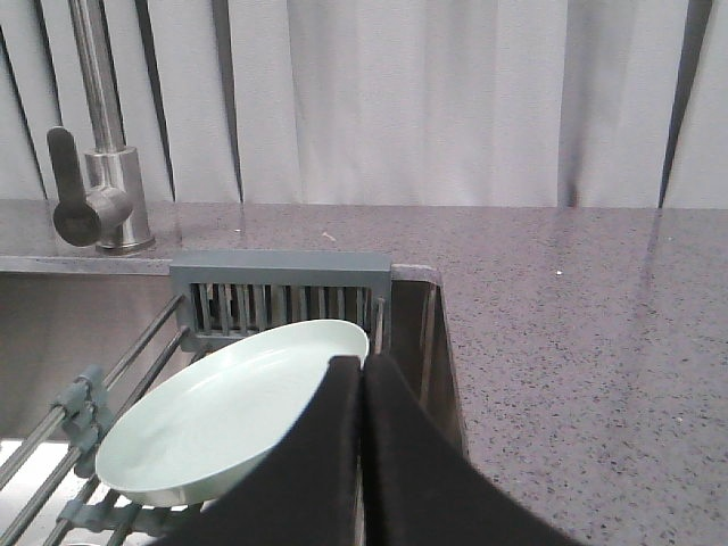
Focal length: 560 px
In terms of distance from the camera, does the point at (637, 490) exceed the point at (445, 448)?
Yes.
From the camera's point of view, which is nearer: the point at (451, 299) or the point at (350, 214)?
It's the point at (451, 299).
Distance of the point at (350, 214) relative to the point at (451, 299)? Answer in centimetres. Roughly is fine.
roughly 23cm
